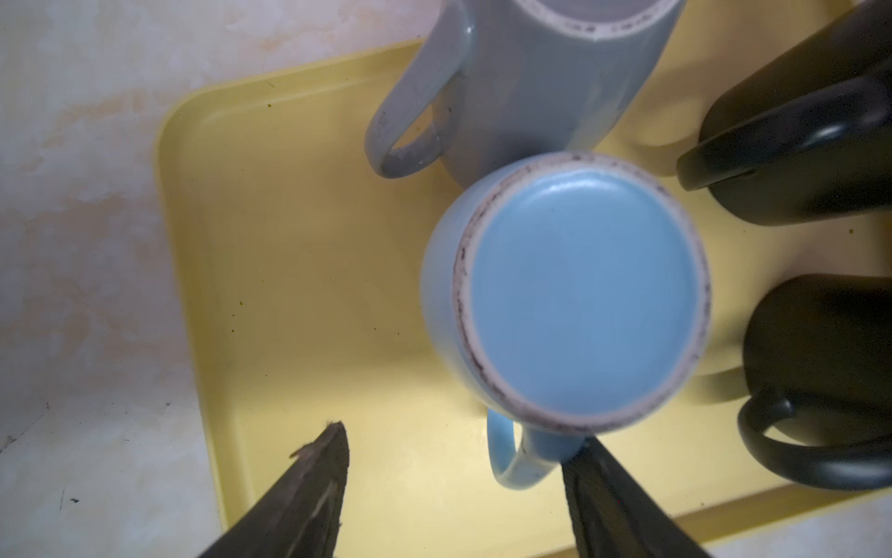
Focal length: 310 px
[INFO] fingertip offset to the yellow tray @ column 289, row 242: left by 85 millimetres, then up by 24 millimetres, then forward by 91 millimetres
[INFO] fingertips to the blue mug @ column 569, row 294: right by 26 millimetres, then up by 53 millimetres, then back by 4 millimetres
[INFO] sideways and up-down TCP shift to the grey mug @ column 521, row 87: right by 20 millimetres, then up by 91 millimetres
